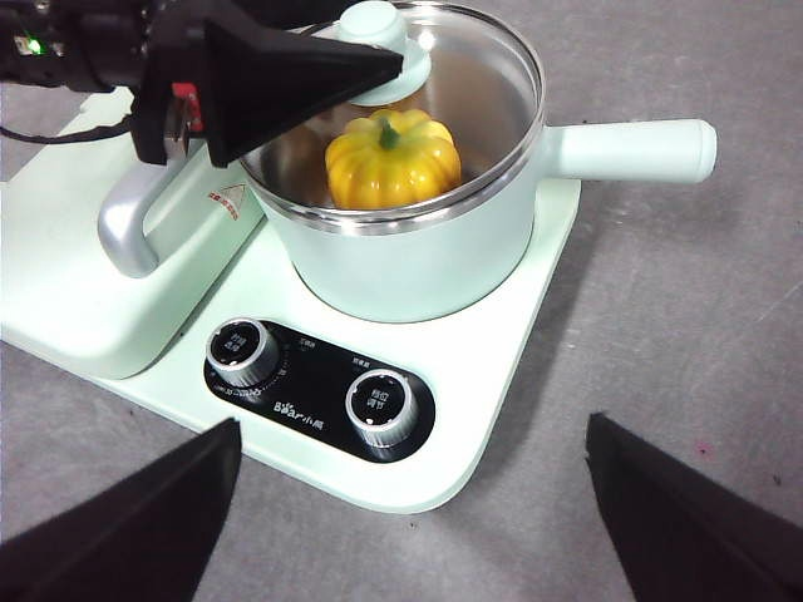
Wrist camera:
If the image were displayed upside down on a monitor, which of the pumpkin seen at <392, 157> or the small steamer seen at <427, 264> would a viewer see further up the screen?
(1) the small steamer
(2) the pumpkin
1
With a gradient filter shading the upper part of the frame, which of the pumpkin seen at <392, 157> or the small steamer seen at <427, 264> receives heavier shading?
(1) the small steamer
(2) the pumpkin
2
